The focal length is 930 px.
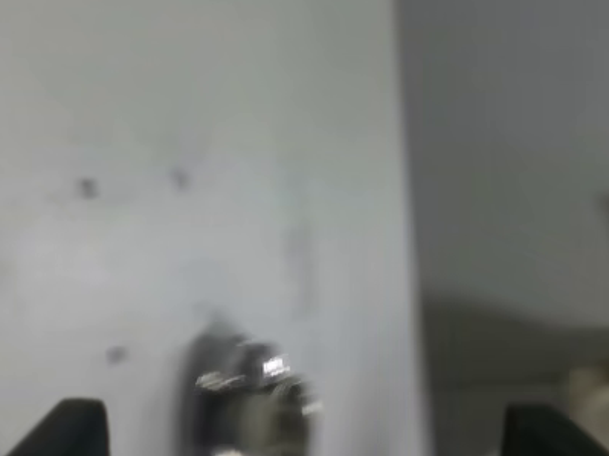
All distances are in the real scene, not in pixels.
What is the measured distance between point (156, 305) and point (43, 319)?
83 mm

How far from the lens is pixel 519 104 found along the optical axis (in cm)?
123.6

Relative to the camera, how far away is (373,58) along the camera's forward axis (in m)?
0.736

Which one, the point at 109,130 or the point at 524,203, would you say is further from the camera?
the point at 524,203

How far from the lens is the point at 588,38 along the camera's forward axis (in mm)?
1187

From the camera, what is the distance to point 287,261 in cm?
56.9

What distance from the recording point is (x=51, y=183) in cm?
34.7

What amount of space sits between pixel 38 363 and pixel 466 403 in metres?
0.931

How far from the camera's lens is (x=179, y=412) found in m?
0.440

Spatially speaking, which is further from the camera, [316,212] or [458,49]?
[458,49]

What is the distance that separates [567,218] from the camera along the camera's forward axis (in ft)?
4.172

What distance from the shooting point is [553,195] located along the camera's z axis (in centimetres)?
126.4

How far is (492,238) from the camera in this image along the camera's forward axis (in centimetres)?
130.5

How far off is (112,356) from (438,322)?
101.9cm

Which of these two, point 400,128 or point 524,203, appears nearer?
point 400,128

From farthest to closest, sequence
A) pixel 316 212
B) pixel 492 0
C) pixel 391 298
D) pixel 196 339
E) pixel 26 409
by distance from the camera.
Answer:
pixel 492 0 > pixel 391 298 > pixel 316 212 > pixel 196 339 > pixel 26 409

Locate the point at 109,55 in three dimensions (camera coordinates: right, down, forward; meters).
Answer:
(-0.082, -0.072, 0.385)

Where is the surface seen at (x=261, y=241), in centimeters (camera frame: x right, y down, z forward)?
(-2.5, 0.8, 53.2)

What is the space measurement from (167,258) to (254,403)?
0.276 ft

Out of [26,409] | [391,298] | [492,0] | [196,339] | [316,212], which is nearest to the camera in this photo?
[26,409]

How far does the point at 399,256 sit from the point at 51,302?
1.600 ft

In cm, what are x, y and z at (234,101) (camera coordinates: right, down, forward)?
(-3.8, -6.9, 49.9)

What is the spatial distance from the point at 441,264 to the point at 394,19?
0.600 metres
